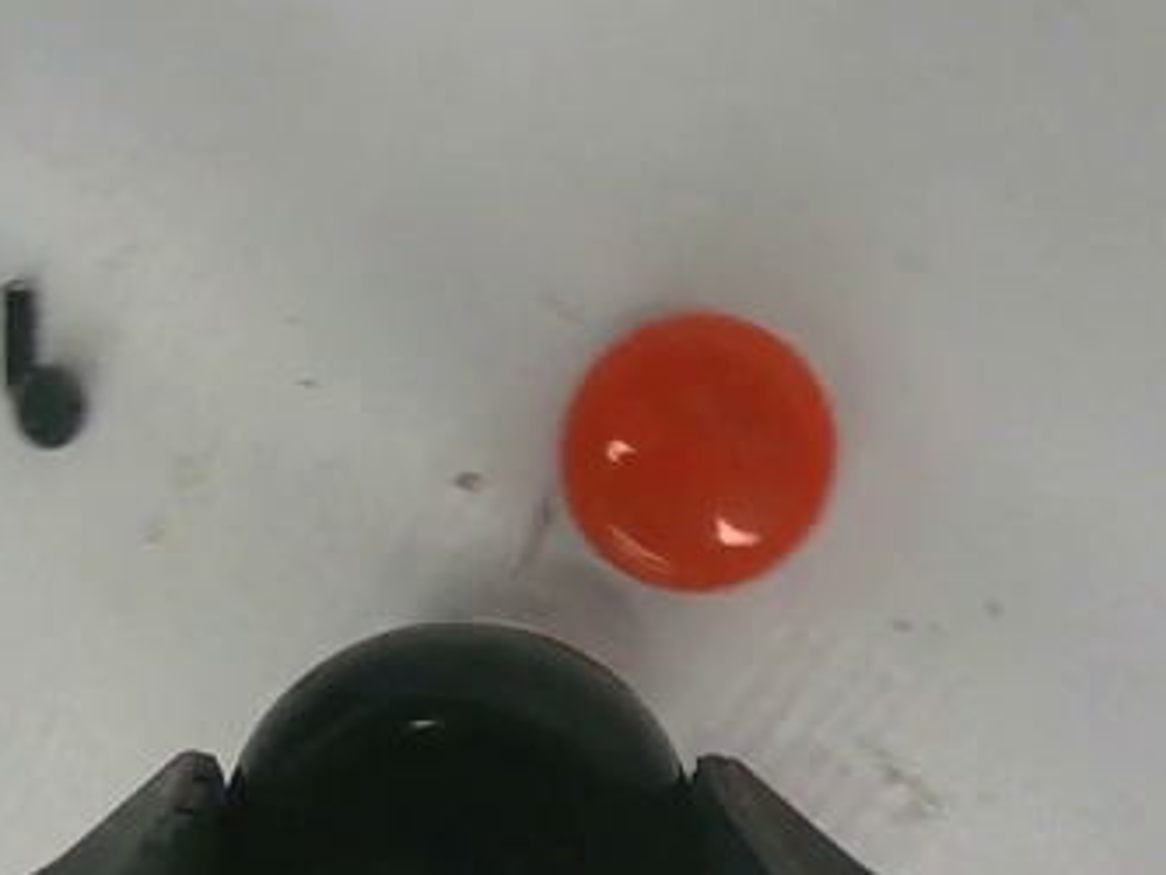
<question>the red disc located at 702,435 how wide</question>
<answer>Best guess: 4.7 centimeters.</answer>
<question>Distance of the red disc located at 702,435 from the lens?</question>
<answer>23.6 centimeters from the camera.</answer>
